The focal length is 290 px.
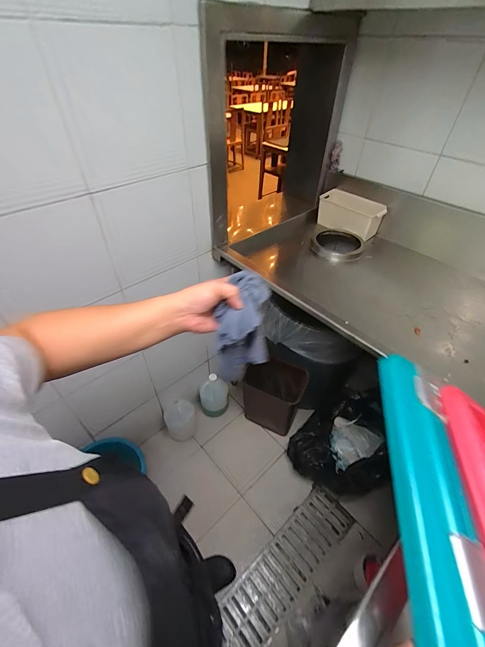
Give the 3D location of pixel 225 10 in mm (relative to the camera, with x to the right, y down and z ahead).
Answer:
(-42, -769, 722)

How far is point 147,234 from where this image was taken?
0.913 meters

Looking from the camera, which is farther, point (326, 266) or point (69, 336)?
point (326, 266)

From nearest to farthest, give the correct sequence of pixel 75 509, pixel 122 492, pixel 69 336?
pixel 75 509 → pixel 122 492 → pixel 69 336

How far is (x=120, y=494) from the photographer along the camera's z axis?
0.279 meters

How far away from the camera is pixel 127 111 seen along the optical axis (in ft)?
3.045

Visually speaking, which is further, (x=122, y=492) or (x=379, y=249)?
(x=379, y=249)

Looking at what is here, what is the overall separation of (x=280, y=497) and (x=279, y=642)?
462mm

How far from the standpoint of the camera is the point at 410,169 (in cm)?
122.1

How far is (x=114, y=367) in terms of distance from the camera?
3.631 ft

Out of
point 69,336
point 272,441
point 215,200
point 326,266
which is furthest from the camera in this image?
point 272,441

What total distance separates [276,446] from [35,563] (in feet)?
4.838

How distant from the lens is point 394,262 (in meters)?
1.209

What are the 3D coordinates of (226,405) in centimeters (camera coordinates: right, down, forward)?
(-9.0, 45.6, 162.4)

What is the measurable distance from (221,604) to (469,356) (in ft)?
4.114

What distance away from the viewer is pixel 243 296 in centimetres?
47.3

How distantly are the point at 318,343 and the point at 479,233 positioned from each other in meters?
0.783

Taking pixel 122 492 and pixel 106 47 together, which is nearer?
pixel 122 492

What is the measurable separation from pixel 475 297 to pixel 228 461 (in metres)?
1.307

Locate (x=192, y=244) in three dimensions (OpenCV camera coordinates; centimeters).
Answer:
(-18.0, -28.2, 105.4)

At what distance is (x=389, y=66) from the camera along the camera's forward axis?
1.054 metres

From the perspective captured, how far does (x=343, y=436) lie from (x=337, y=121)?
1434mm

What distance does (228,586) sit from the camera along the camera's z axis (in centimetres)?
115.7
